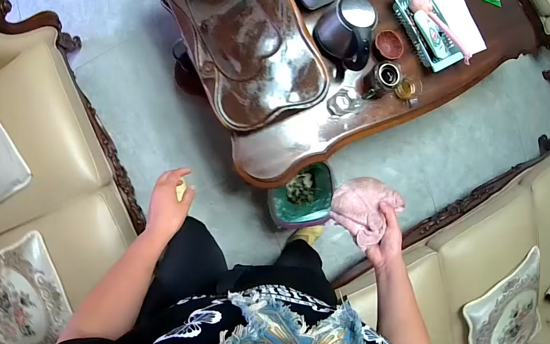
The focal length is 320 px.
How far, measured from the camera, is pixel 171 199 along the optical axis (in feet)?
1.747

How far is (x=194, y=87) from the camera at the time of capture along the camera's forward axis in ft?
3.753

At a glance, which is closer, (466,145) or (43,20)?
(43,20)

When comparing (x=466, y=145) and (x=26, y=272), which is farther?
(x=466, y=145)

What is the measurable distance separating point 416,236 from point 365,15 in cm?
91.9

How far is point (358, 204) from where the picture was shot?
0.626 meters

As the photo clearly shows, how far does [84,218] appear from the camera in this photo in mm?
858

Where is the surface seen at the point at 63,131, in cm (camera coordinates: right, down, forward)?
(-64.1, -12.8, 82.7)

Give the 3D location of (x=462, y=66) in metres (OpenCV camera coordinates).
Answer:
(0.635, -0.330, 0.889)

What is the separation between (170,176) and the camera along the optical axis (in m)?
0.562

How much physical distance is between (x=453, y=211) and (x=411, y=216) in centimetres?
26.7

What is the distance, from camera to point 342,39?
78.2 cm

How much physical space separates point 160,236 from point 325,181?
0.761 metres

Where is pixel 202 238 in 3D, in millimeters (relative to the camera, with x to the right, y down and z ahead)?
(-206, 191, 894)

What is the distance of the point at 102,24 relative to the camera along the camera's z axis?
125.3 cm

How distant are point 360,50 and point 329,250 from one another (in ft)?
3.224

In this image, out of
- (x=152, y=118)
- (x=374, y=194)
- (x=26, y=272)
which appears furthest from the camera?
(x=152, y=118)

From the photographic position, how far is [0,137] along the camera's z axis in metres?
0.737

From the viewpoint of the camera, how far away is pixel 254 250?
4.487ft

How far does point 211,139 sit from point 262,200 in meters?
0.340

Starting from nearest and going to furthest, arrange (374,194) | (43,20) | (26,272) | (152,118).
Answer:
1. (374,194)
2. (26,272)
3. (43,20)
4. (152,118)

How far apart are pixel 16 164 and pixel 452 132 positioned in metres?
1.832
